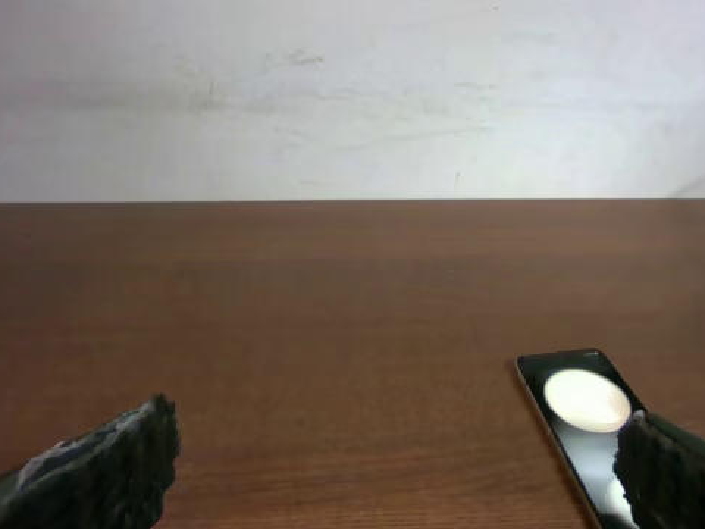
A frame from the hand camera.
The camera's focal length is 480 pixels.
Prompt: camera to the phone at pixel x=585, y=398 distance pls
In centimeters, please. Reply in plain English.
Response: 32.5 centimetres from the camera.

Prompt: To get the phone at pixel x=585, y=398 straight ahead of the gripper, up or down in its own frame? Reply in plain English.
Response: The gripper should go down.

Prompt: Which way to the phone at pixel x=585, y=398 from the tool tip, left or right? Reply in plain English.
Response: Looks like right.

